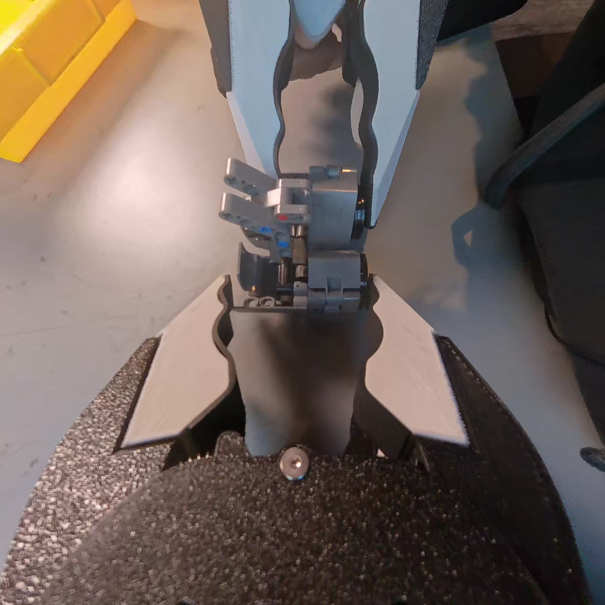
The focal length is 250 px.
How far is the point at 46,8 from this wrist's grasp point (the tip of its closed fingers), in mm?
258

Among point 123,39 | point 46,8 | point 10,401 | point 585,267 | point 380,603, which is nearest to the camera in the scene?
point 380,603

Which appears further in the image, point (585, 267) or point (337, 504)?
point (585, 267)

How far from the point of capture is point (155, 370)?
0.08 metres

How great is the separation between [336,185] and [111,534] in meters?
0.14

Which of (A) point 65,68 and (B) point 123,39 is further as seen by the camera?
(B) point 123,39

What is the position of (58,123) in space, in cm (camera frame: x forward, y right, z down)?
(21.4, -20.5, -15.1)

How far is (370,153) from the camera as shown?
133 mm

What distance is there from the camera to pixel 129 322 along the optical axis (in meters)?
0.16

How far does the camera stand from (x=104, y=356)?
0.16 metres

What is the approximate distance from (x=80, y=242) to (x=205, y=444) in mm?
193

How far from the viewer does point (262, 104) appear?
114 mm

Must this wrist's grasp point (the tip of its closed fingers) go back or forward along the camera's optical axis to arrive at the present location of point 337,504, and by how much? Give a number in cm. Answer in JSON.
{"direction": "back", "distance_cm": 10.6}

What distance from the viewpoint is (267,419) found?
144mm

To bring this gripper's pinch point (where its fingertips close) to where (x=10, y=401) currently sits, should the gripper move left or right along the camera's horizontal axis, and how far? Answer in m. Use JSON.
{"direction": "left", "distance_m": 0.174}

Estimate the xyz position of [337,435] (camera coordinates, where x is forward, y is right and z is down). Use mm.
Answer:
(140, 19, 73)

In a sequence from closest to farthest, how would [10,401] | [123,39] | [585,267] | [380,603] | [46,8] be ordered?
1. [380,603]
2. [585,267]
3. [10,401]
4. [46,8]
5. [123,39]

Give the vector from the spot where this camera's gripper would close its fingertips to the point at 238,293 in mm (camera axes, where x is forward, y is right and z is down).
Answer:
(13, -42, 9)

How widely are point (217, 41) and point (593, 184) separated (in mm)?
175

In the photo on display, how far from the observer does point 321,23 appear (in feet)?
0.41

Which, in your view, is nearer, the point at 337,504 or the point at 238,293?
the point at 337,504

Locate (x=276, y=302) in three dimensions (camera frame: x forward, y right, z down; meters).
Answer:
(0.134, -0.014, 0.000)

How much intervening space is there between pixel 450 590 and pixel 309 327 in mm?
124

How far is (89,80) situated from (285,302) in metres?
0.29

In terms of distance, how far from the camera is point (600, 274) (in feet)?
0.36

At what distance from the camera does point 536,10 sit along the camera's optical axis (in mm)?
1266

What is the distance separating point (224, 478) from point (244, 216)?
3.55 inches
